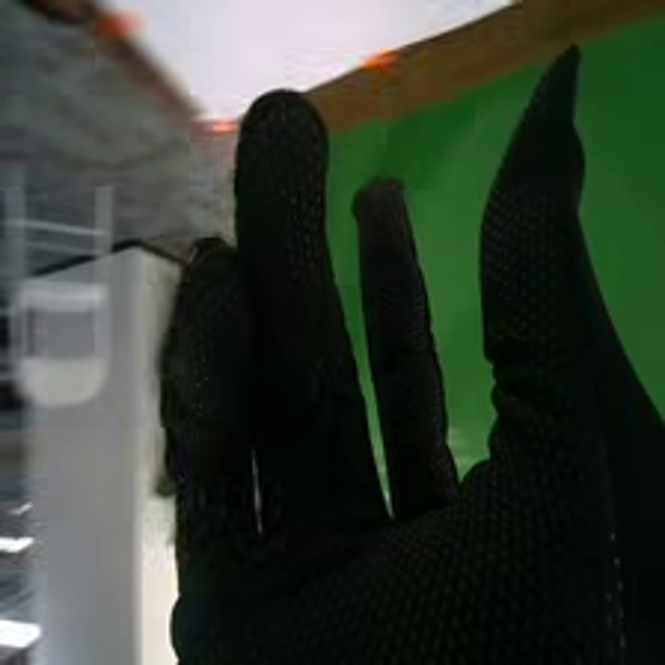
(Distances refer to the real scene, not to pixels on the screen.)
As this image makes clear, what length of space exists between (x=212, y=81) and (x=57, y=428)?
3.110 meters

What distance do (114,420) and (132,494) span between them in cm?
34.9

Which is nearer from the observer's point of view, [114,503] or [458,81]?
[458,81]

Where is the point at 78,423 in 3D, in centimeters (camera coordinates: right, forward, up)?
(-197.3, 255.1, -40.0)

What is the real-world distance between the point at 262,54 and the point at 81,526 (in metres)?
3.084

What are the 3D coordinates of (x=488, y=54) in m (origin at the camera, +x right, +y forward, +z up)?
(0.130, 0.284, 0.132)

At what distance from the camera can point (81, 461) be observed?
99.88 inches

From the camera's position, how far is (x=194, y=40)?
0.242m

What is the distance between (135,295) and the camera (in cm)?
257.9

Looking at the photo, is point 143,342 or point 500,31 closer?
point 500,31

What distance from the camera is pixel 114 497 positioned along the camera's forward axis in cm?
251.6

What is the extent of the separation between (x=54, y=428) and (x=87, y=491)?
382 mm

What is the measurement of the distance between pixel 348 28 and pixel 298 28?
37 mm

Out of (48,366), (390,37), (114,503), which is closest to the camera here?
(390,37)

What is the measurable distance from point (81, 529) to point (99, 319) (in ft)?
3.286

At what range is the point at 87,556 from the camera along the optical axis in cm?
250.4

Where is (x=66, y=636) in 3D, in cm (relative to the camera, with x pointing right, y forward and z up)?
(-201.3, 249.1, -129.1)

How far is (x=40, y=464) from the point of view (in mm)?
2566

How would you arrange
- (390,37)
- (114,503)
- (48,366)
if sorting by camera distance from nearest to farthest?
(390,37) → (48,366) → (114,503)

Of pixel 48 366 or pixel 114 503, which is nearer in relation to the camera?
pixel 48 366

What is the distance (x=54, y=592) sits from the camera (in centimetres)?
251.6

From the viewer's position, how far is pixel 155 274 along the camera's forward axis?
2.736m

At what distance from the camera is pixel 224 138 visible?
331 mm
